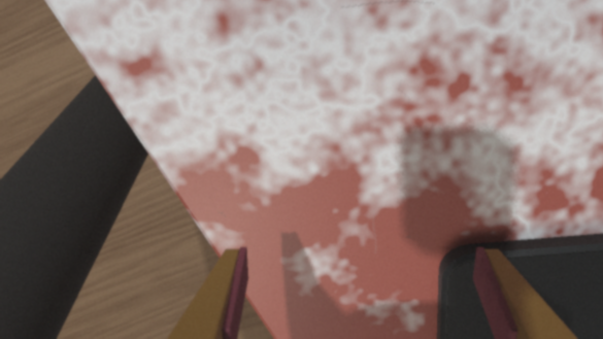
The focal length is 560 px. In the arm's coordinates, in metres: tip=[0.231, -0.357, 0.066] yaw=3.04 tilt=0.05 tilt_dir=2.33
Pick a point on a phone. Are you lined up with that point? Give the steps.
Phone: at (569, 279)
Spot straight below the gripper: (348, 170)
Gap right in the picture ≈ 0.078 m
Gap up in the picture ≈ -0.041 m
Picture right, in the arm's axes = (cos(yaw), sin(yaw)) = (cos(3.04), sin(3.04)) = (-0.995, 0.101)
Picture up, in the arm's axes = (-sin(yaw), cos(yaw)) = (-0.101, -0.995)
Move = gap right × picture right + gap up × picture up = 0.078 × (-0.995, 0.101) + (-0.041) × (-0.101, -0.995) = (-0.073, 0.049) m
Goal = tip + move = (0.231, -0.357) + (-0.073, 0.049) = (0.158, -0.308) m
Distance to move = √((-0.073)² + 0.049²) = 0.088 m
Lined up (within 0.02 m)? 0.088 ≥ 0.02, so no
